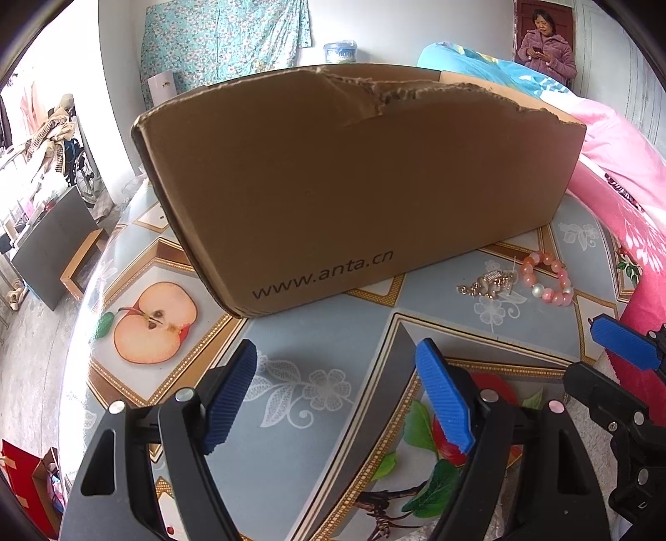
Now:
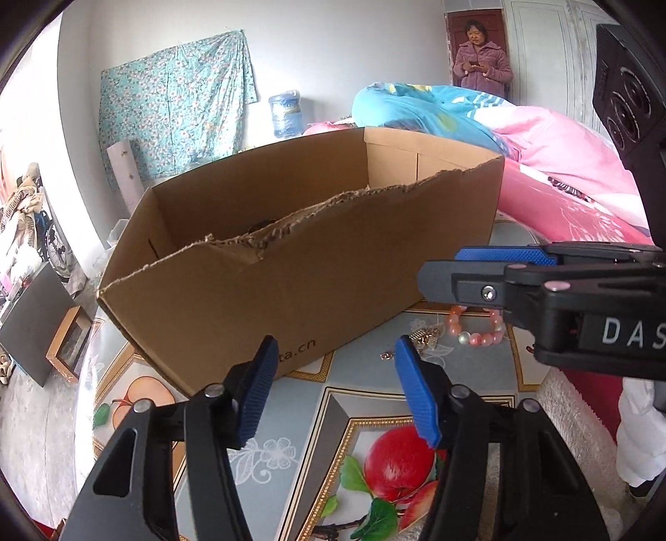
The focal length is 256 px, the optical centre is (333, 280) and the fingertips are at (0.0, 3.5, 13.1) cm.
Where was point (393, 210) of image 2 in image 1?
[505, 125]
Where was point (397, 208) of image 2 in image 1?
[508, 124]
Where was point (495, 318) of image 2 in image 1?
[564, 280]
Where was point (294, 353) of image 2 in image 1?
[367, 263]
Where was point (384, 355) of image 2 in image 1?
[461, 288]
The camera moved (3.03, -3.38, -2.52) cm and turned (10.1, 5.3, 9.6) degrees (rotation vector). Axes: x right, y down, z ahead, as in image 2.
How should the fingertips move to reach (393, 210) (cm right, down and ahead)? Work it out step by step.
Match in image 1: (505, 125)
Lens distortion: too large to triangulate
Estimated depth ≈ 13.1 cm
Right of the camera ≈ 3.2 cm
Down from the camera ≈ -3.7 cm
Offset = (right, down, depth) - fingertips = (3.2, -3.7, 13.1) - (0.0, 3.5, 13.1) = (3.2, -7.2, 0.0) cm
Is that point where the fingertips would close? no
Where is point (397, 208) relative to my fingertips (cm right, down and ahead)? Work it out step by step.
Match in image 1: (508, 124)
Lens distortion: too large to triangulate
Estimated depth ≈ 13.1 cm
Right of the camera ≈ 3.4 cm
Down from the camera ≈ -3.9 cm
Offset = (right, down, depth) - fingertips = (3.4, -3.9, 13.1) - (0.0, 3.5, 13.1) = (3.4, -7.4, 0.0) cm
Is that point where the fingertips would close? no
